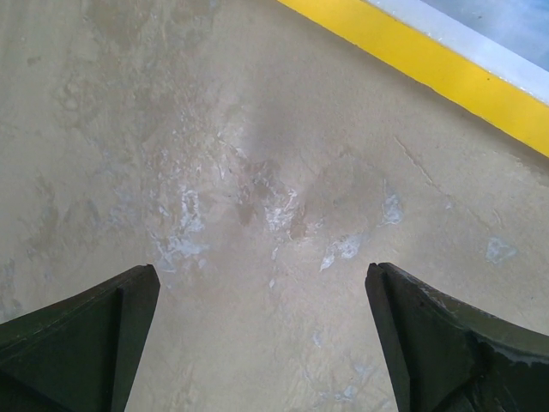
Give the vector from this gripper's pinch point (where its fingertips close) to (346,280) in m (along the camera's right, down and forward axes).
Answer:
(0.053, 0.024, 0.100)

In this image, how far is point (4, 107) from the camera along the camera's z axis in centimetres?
27.5

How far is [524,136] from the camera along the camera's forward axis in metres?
0.194

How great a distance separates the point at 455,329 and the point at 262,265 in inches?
7.26

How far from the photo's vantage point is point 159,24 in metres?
0.237

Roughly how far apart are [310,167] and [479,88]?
0.340 feet

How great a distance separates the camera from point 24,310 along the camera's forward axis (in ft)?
1.031

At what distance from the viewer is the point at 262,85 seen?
0.232m

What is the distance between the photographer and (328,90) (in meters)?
0.224

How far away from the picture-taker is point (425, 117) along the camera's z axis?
215 millimetres

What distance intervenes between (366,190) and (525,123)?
9.2 centimetres

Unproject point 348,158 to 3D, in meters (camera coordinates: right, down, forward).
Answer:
(0.046, -0.030, 0.230)

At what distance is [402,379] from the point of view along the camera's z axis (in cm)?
11.6

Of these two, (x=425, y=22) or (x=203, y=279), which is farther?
(x=203, y=279)

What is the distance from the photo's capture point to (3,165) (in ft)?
0.938

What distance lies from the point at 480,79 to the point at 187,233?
0.672 ft

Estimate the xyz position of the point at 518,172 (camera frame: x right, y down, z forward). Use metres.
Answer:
(0.143, -0.020, 0.210)

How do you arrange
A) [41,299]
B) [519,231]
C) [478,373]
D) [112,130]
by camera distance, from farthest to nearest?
[41,299] > [112,130] > [519,231] > [478,373]

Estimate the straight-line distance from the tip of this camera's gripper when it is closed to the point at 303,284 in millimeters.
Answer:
114

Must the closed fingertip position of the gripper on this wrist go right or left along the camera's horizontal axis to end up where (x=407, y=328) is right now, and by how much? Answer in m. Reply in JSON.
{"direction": "right", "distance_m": 0.045}

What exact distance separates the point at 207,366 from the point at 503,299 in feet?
0.712

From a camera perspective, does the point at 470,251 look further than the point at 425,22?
Yes

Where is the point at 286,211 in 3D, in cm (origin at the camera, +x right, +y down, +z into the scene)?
(0.8, 0.4, 24.6)

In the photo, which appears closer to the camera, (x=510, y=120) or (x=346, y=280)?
(x=510, y=120)

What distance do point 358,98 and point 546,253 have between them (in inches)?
5.81

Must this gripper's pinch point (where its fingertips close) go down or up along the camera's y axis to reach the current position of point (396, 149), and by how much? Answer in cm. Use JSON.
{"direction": "up", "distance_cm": 6.1}

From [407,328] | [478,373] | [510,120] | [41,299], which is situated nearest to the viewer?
[478,373]
